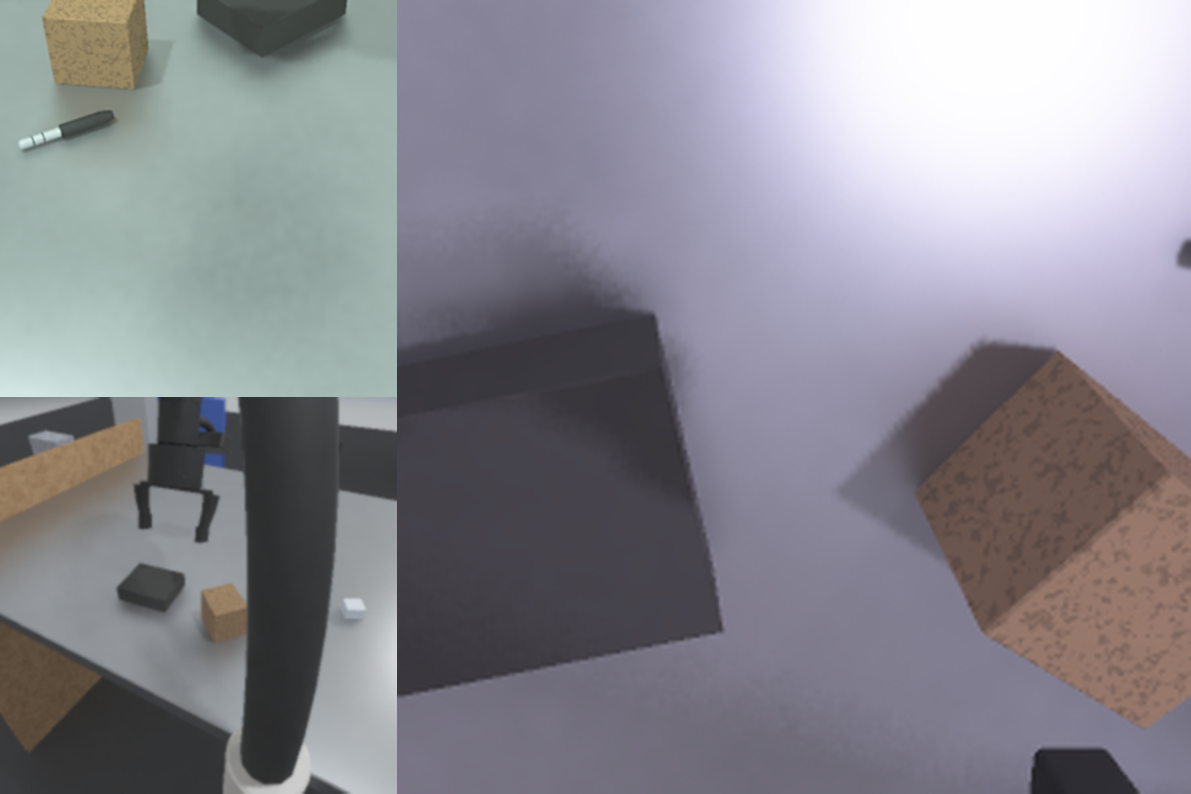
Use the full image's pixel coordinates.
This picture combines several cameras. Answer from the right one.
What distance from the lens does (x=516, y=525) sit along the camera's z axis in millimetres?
214

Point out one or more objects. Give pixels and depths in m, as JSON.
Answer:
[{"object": "box", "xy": [497, 505], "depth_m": 0.210}]

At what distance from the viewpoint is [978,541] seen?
0.232 meters

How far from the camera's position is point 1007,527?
0.227 m

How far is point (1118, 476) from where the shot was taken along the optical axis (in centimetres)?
21.0

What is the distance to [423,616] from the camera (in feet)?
0.728
